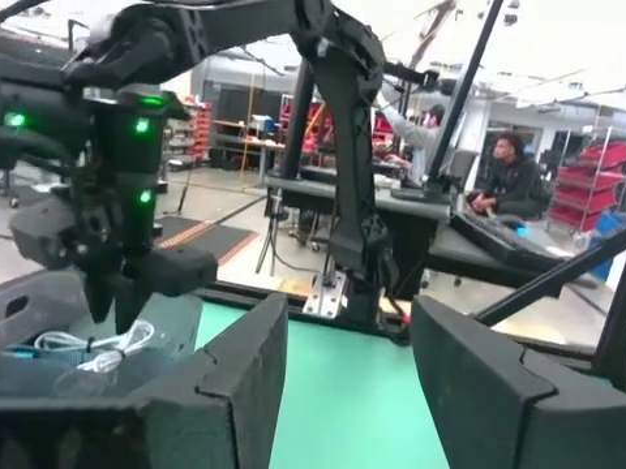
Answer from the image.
Find out if the table at pixel (342, 348) is farther than 100 centimeters from the camera
True or false? -> false
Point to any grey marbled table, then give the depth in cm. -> The camera can't see the grey marbled table from here.
